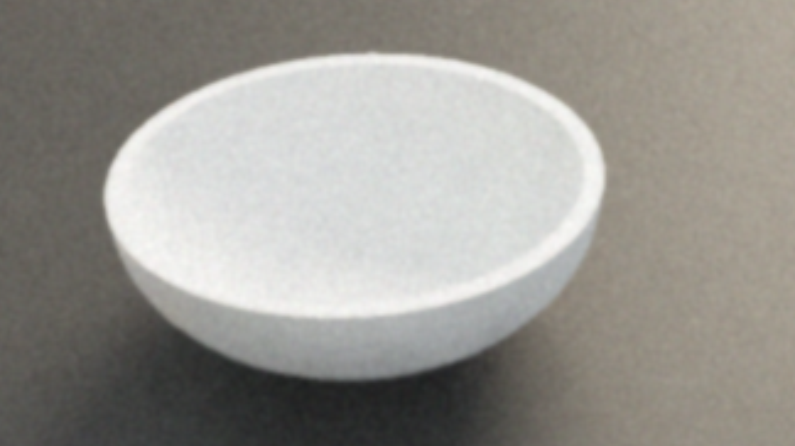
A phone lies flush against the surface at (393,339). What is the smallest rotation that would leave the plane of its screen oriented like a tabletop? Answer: 80 deg
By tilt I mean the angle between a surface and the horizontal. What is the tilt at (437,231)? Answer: 29 deg
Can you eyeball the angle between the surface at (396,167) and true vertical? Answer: 47 deg
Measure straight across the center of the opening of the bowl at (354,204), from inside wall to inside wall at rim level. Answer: 9 centimeters
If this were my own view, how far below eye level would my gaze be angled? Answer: 33 deg
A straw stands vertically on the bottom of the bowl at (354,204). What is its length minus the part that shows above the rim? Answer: 3 centimeters
